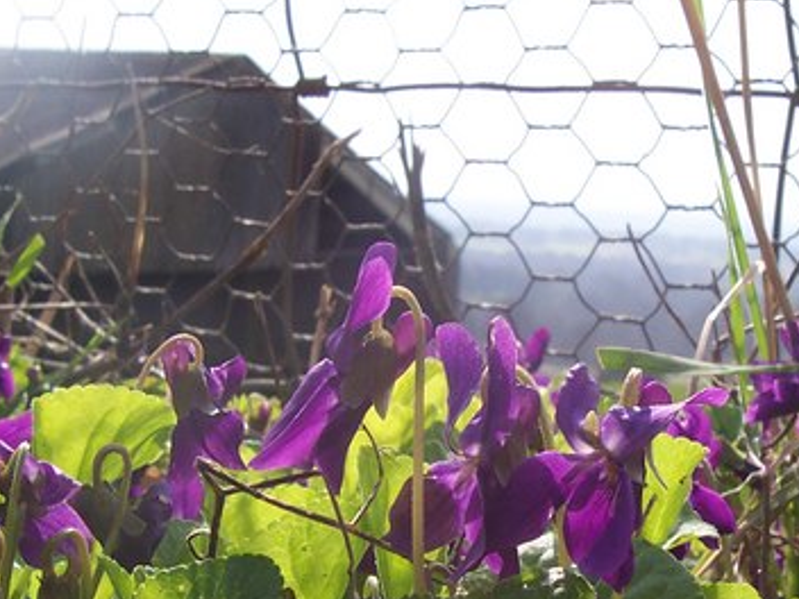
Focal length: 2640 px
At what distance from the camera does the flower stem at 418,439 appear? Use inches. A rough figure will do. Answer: approximately 11 inches
